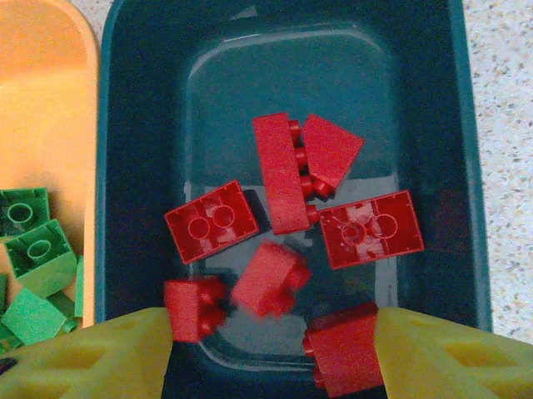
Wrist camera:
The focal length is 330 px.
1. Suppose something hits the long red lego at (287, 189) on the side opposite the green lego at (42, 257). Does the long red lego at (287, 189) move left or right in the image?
left
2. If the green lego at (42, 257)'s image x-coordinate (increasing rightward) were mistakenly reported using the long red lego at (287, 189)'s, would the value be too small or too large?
too large
